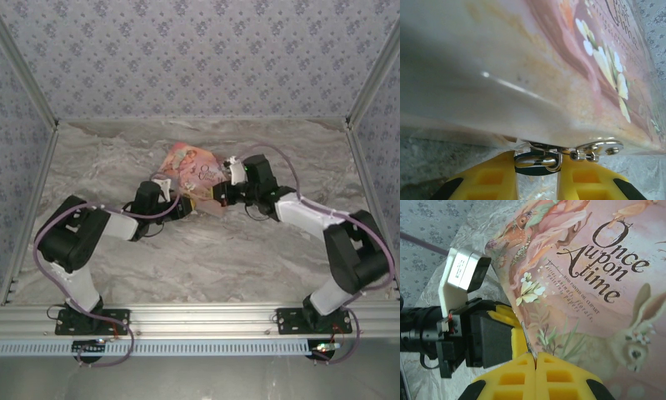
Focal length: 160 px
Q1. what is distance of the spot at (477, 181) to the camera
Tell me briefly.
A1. 6 cm, roughly.

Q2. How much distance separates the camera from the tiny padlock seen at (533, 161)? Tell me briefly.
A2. Its depth is about 7 cm.

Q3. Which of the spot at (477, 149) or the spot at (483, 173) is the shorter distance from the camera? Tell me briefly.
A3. The spot at (483, 173) is nearer.

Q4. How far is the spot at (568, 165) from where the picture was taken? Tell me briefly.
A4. Approximately 7 cm.

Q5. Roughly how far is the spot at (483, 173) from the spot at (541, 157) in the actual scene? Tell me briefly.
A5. 3 cm or so.

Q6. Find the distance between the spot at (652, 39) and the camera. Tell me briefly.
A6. I'd estimate 56 cm.

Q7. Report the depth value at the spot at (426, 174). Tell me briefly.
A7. Close to 8 cm.

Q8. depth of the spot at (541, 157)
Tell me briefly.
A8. The spot at (541, 157) sits about 7 cm away.

